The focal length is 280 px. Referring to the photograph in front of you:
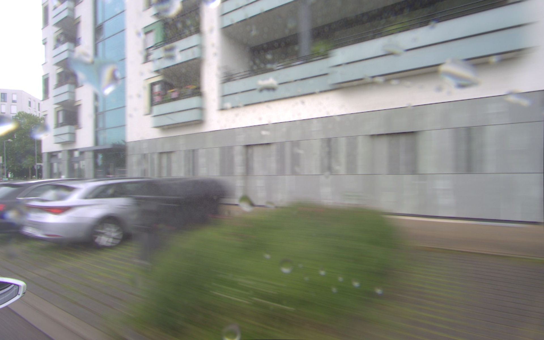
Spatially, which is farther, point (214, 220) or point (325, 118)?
point (325, 118)

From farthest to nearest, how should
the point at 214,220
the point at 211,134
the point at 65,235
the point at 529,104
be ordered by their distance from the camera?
the point at 211,134 → the point at 529,104 → the point at 65,235 → the point at 214,220

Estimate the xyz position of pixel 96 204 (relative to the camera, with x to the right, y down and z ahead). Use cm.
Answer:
(-363, 59, 576)

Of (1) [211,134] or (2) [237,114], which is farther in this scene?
(1) [211,134]

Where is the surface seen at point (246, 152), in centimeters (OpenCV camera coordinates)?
(-112, -94, 1199)

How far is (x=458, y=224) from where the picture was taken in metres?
7.46

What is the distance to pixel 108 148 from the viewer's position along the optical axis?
52.9 ft

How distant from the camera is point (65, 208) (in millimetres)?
5363

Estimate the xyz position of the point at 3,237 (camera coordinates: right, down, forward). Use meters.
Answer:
(-6.74, 1.51, 6.97)

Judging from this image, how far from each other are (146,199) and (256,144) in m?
7.85

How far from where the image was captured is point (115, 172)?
57.5ft

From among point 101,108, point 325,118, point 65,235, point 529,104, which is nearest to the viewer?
point 65,235

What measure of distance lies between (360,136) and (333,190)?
2.02m

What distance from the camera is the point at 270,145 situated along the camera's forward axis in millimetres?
11343

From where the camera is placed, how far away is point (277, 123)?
11.0m

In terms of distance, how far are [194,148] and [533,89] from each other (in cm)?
1225

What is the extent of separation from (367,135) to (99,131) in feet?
58.5

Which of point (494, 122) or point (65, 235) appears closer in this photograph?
point (65, 235)

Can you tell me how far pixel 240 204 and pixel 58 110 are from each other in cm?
1900

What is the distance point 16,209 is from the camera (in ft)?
21.4

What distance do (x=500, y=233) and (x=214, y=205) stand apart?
648 cm

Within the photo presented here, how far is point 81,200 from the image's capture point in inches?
221

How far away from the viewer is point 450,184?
797cm
